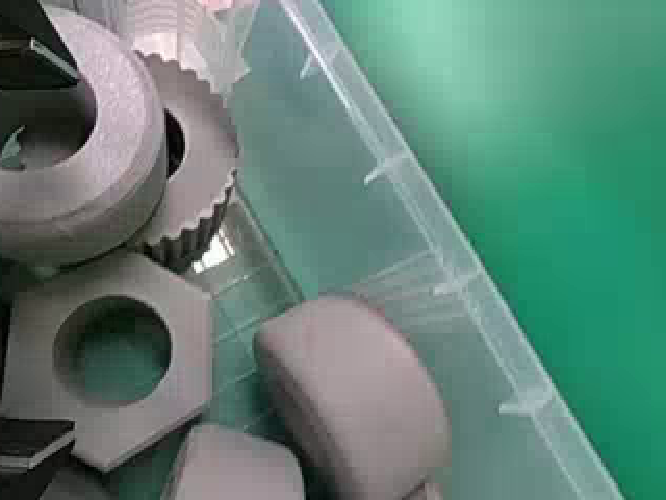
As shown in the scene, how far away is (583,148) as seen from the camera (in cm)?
40.2

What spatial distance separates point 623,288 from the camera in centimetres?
37.7

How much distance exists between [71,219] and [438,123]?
287 millimetres

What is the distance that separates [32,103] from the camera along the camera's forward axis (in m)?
0.188

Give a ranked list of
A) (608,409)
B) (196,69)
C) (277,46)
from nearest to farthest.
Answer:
(277,46) < (196,69) < (608,409)

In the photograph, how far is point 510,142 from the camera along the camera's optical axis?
0.380m

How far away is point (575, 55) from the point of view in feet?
1.403

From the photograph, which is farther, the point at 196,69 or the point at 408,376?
the point at 196,69

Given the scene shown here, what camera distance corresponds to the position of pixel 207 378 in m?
0.200

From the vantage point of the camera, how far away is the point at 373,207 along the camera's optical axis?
175mm

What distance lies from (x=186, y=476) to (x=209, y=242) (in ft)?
0.463

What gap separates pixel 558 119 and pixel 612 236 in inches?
4.25

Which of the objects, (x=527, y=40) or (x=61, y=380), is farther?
(x=527, y=40)

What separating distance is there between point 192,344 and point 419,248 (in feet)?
0.366

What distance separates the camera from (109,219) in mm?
167

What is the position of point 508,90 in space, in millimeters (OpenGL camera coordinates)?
(148, 135, -394)

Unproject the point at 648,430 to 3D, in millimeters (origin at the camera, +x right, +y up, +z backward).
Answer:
(232, -133, -348)
